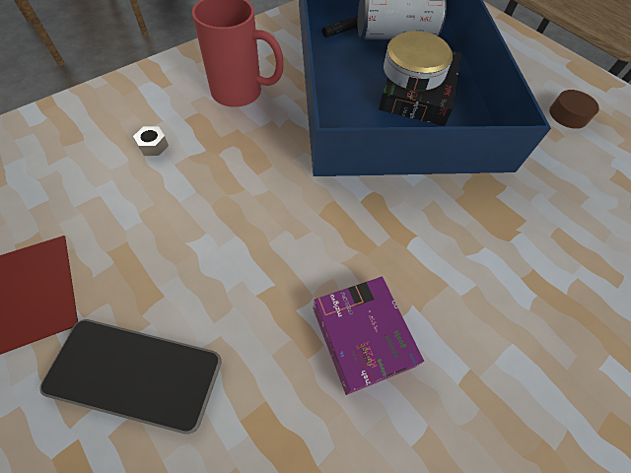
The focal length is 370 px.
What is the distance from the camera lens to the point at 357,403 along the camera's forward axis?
0.33 metres

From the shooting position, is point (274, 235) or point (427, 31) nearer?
point (274, 235)

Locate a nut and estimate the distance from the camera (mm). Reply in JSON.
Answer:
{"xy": [149, 136], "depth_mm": 458}

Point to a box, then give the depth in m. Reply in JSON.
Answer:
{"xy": [366, 334], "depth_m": 0.327}

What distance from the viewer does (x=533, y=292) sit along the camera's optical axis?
387 mm

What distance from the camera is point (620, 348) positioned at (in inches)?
14.26

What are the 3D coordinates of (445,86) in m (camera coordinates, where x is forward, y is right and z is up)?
(0.496, 0.175, 0.203)

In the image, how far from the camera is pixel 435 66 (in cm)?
45.8

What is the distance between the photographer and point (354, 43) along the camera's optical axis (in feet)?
1.91

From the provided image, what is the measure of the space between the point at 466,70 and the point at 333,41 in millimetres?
211

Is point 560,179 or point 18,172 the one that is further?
point 560,179

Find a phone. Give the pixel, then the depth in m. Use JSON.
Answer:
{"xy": [133, 375], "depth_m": 0.319}

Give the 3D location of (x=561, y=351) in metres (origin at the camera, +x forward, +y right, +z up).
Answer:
(0.358, 0.239, -0.112)

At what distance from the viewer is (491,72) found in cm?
50.9

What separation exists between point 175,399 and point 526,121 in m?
0.48

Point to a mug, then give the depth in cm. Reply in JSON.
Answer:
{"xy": [233, 50], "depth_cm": 43.3}

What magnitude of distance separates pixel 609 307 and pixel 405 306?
21.6 centimetres

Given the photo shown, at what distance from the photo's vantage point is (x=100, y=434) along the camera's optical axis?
303 mm

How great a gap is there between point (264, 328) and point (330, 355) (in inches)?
2.67

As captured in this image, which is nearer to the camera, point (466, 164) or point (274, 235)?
point (274, 235)

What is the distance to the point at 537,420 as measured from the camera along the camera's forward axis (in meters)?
0.33
